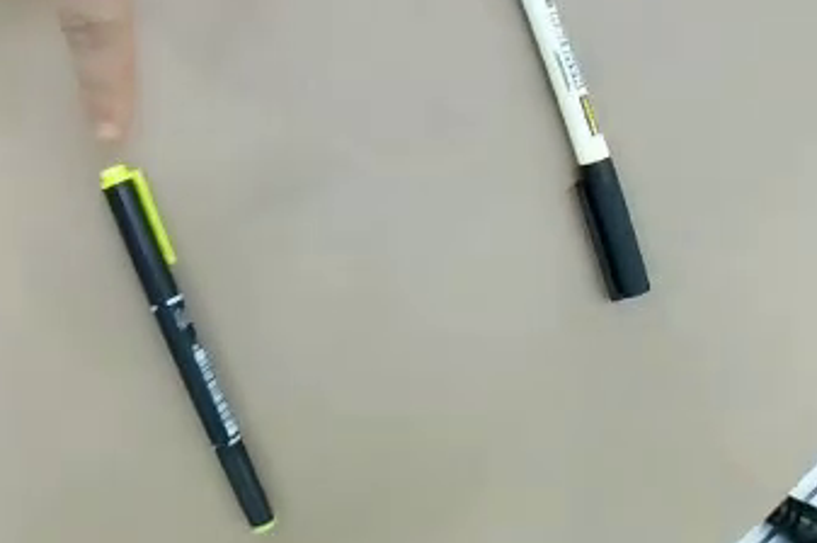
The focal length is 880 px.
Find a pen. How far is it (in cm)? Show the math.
Location: (185, 347)
Edge pixels: (117, 166), (262, 529)
Size in the image = sqrt((262 - 117)^2 + (529 - 166)^2) = 391 px
Physical size: about 13.3 cm
Depth = focal length * physical size / size in the image = 880 * 13.3 / 391 = 29.9 cm
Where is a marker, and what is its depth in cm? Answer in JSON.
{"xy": [570, 112], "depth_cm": 29.0}
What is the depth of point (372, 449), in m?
0.308
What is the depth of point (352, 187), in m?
0.294
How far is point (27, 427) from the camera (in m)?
0.295
